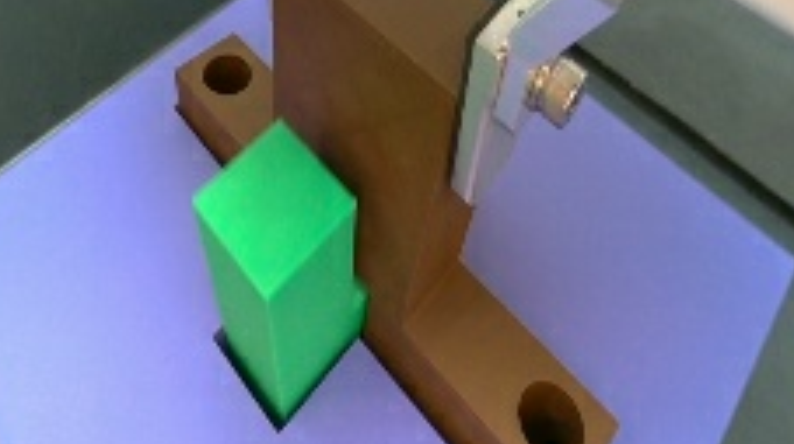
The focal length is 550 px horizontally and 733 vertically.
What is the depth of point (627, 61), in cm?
30.7
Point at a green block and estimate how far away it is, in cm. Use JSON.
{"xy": [278, 228], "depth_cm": 13.4}
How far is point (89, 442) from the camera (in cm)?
16.2
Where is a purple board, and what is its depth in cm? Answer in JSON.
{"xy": [71, 291], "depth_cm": 18.4}
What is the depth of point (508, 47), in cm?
10.3
